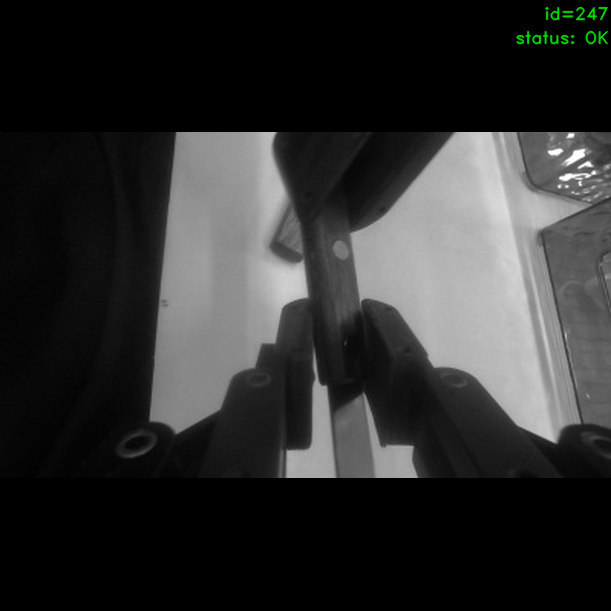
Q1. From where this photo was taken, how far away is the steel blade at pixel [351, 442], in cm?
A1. about 7.9 cm

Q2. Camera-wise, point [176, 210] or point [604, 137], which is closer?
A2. point [176, 210]

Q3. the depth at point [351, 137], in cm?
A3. about 7.3 cm

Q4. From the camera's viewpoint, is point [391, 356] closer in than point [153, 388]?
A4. yes

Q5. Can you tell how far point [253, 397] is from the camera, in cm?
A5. about 6.2 cm

